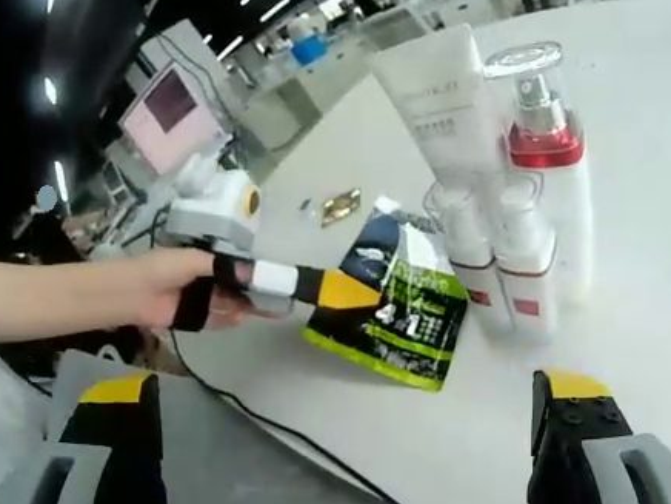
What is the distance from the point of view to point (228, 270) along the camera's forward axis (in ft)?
0.777

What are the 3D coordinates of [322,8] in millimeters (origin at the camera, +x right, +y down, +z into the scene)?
(-210, -3442, 3700)

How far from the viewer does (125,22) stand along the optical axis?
0.404 meters

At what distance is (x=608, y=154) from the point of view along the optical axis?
23.2 cm

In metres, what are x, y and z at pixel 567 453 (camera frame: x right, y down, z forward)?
(0.055, 0.050, 0.052)

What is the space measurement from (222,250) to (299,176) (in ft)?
1.406

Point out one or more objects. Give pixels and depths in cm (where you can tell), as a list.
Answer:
- cable (317, 450)
- green pouch (408, 302): 24.8 cm
- red-collared pump bottle (545, 157): 11.8 cm
- white tube (437, 110): 14.5 cm

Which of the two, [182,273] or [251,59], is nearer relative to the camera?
[182,273]

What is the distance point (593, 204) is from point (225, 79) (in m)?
4.246

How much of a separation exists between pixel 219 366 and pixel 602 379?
38.2cm

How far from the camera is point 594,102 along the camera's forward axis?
0.288m

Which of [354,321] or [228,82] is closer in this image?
[354,321]

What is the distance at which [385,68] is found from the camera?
14.6cm

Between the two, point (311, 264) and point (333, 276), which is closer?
point (333, 276)

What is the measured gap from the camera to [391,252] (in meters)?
0.272

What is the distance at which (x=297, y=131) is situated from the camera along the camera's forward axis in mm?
3550

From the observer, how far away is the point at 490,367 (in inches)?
7.61

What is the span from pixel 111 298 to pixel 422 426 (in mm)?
251
